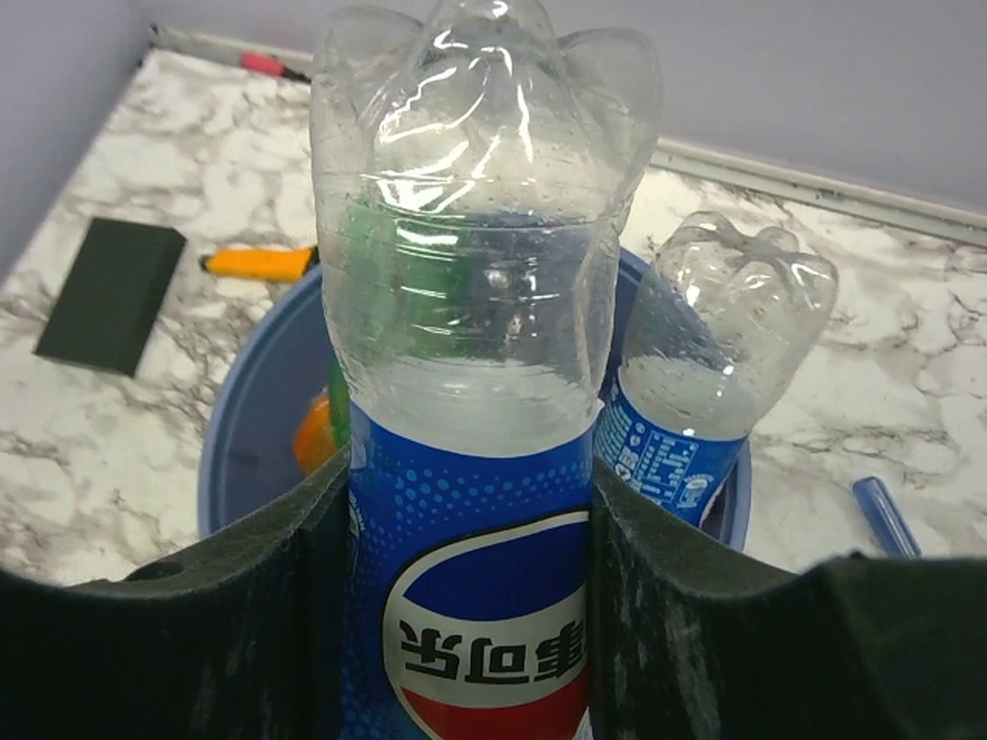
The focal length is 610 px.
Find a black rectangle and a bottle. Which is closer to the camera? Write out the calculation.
Black rectangle: at (101, 322), depth ~ 59.7 cm
Bottle: at (731, 309), depth ~ 19.1 cm
Depths: 19.1 < 59.7
Closer: bottle
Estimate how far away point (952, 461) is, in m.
0.50
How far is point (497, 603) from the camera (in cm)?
10.0
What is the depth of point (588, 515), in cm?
10.9
